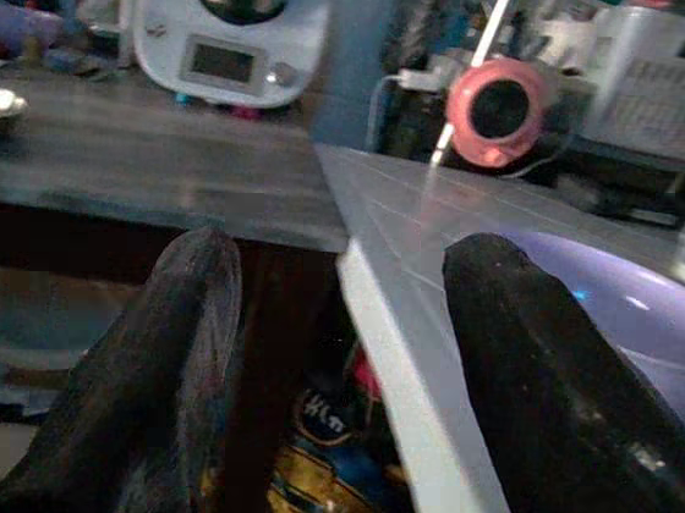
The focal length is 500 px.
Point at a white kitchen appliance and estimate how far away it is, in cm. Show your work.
Pixel: (234, 25)
Opposite edges: (133, 24), (327, 24)
Span in the image = 327 - 133 = 194 px
Real span ≈ 28.0 cm
Distance from the camera = focal length × real span / span in the image = 500 × 28.0 / 194 = 72.2 cm
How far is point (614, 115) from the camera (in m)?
0.760
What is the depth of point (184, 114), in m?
0.661
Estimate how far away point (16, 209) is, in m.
0.357
